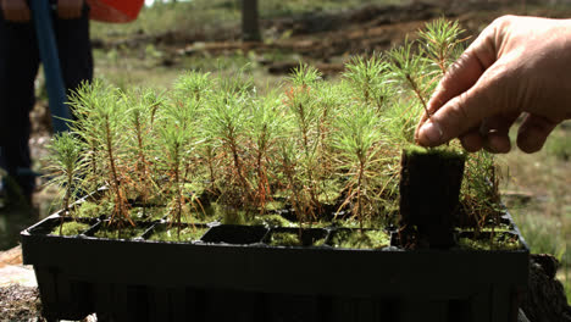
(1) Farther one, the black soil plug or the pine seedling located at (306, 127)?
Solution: The pine seedling.
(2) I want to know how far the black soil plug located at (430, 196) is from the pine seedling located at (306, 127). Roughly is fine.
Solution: 6 in.
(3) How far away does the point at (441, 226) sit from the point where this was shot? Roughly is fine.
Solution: 20 in.
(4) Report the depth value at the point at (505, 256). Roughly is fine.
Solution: 20 in.
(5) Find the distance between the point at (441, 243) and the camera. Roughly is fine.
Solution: 20 in.
